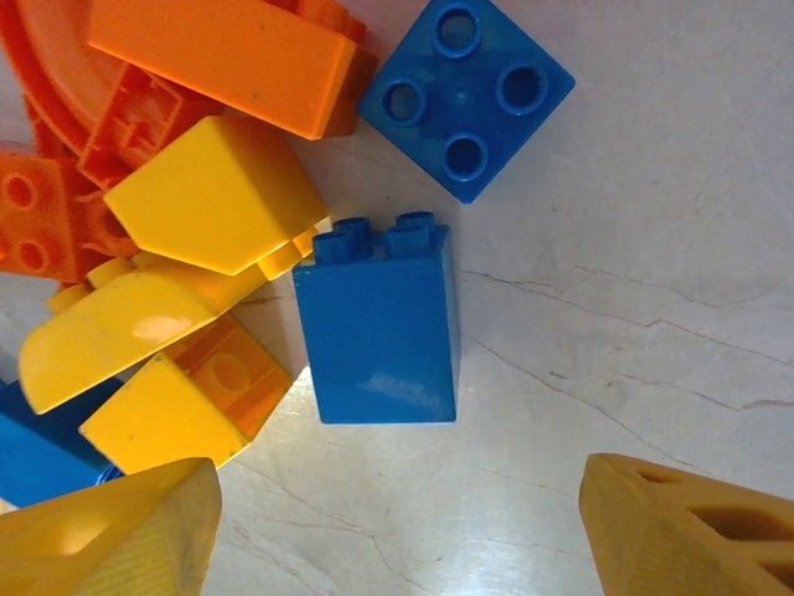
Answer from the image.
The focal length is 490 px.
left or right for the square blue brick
right
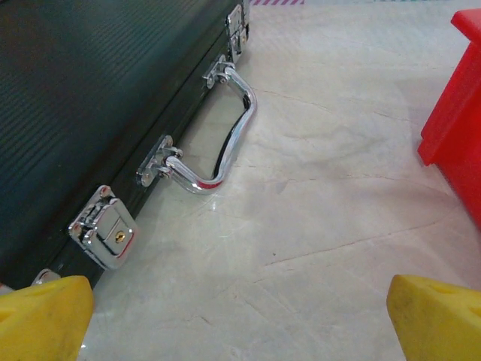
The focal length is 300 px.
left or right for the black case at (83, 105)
left
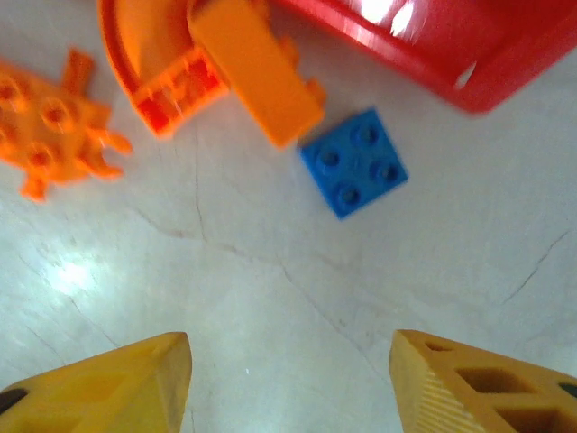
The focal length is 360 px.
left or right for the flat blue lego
right
